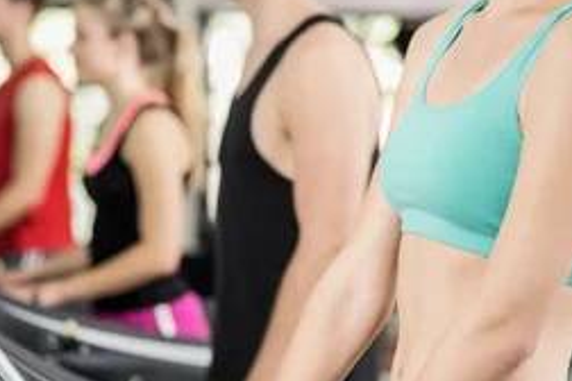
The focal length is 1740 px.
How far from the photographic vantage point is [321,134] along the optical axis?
2000mm

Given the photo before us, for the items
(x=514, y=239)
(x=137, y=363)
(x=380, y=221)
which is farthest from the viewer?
(x=137, y=363)

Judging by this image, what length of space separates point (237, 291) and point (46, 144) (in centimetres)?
176

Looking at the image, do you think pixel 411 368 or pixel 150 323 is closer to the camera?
pixel 411 368

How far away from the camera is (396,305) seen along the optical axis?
1.36m

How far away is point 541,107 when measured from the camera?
1128 mm

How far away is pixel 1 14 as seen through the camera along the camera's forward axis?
4051 millimetres

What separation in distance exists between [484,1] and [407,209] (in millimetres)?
179

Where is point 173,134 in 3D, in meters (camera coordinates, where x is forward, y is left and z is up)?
(3.01, 0.19, 0.10)

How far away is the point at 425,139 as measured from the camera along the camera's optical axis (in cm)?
120

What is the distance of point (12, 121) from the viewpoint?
390cm

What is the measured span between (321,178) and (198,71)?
1.76m

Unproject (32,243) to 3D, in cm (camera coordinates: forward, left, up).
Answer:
(390, 57, -12)

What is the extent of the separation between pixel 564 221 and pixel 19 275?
2.54m

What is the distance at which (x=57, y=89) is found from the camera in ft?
12.8

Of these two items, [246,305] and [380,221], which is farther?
[246,305]

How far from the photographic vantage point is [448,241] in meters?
1.21

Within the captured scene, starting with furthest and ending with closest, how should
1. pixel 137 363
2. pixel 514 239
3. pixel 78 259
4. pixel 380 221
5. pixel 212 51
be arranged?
pixel 212 51, pixel 78 259, pixel 137 363, pixel 380 221, pixel 514 239

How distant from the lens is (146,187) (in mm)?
2956

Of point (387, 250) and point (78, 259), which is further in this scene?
point (78, 259)

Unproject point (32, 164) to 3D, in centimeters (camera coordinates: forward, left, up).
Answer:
(380, 55, 6)

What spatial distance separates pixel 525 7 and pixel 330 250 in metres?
0.79

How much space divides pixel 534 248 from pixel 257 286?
3.26ft
